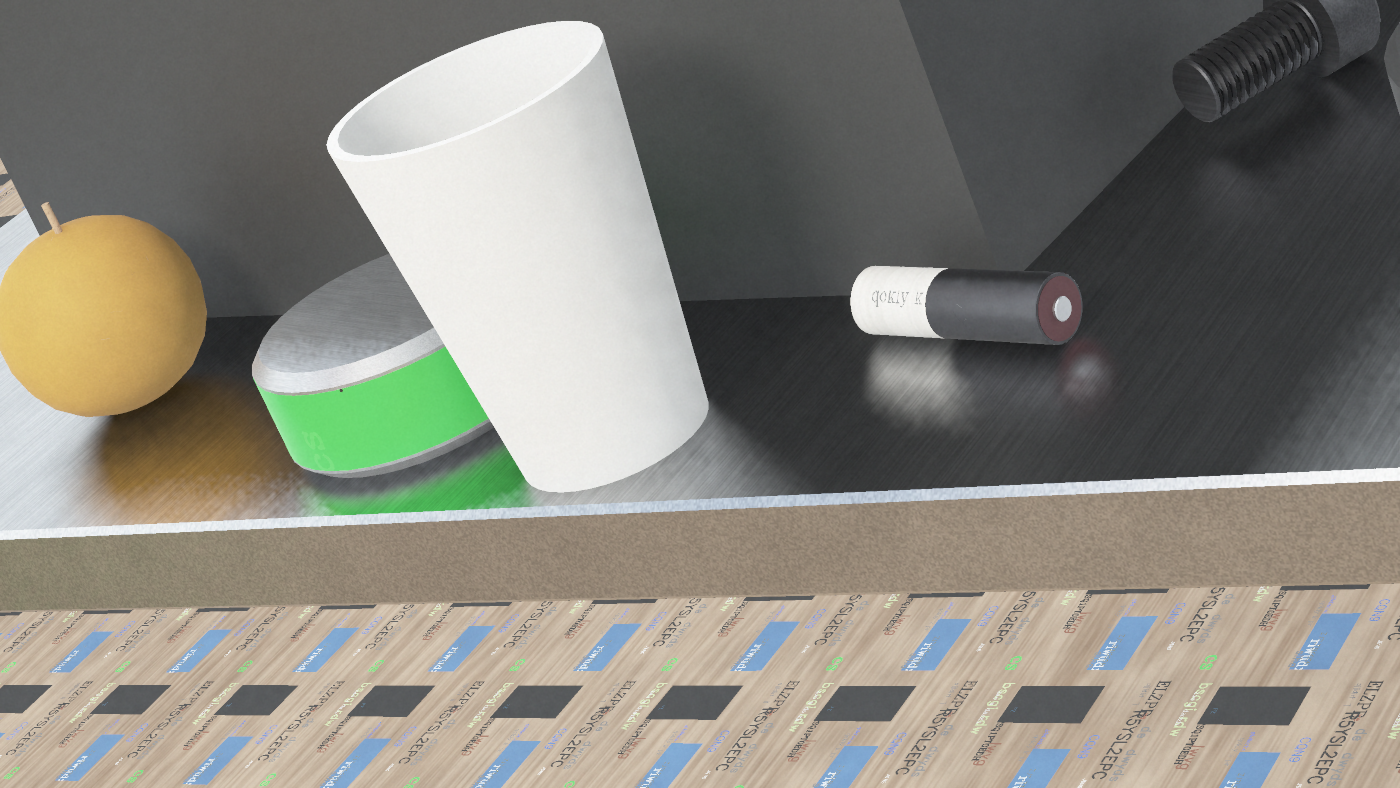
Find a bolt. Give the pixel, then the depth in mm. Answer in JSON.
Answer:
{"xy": [1274, 51], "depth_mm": 835}

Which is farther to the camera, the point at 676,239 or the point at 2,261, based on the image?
the point at 2,261

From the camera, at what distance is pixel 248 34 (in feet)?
3.051

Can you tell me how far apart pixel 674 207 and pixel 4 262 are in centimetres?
40.5

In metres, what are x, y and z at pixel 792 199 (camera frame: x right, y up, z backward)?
(0.025, 0.053, -0.833)

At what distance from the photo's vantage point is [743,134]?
830 mm

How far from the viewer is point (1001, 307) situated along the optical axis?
76.2 cm

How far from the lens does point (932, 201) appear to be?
803mm

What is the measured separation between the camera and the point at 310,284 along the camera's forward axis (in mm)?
982

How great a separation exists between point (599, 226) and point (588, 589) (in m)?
0.101

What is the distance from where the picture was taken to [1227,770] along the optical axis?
1938mm

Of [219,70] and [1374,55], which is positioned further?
[219,70]

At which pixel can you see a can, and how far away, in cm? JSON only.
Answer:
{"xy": [364, 378], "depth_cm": 83.2}

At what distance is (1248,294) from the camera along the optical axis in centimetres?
74.9

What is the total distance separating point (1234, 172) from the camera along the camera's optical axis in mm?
817

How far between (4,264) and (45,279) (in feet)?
0.787

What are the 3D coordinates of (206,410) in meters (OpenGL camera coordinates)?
(-0.154, -0.005, -0.947)

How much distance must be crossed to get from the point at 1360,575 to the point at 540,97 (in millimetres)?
229
